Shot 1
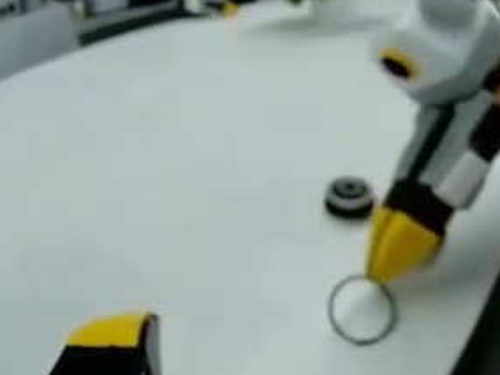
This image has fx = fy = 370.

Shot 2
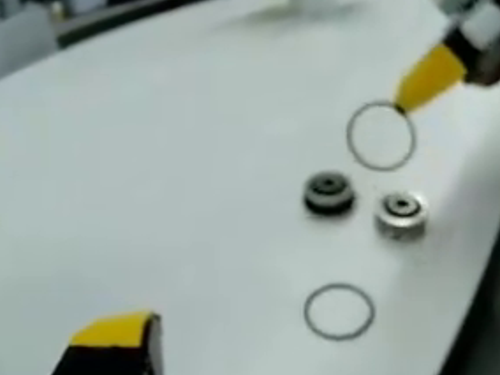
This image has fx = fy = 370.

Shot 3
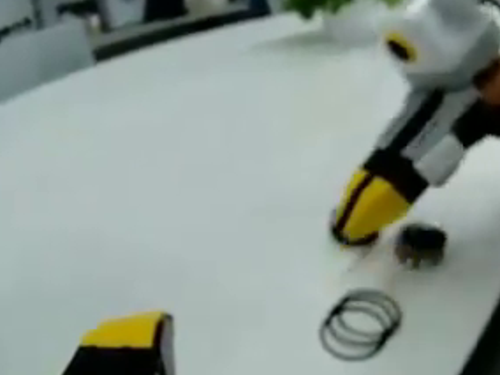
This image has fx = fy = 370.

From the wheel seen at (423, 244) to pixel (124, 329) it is 22.9 centimetres.
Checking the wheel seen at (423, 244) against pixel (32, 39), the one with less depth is the wheel seen at (423, 244).
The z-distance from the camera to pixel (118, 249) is 34.2 centimetres.
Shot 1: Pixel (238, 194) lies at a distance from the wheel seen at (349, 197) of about 10.7 centimetres.
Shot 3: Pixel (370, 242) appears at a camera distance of 30.0 centimetres.
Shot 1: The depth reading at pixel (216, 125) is 48.3 centimetres.
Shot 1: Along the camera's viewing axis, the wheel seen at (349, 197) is 30.1 centimetres out.
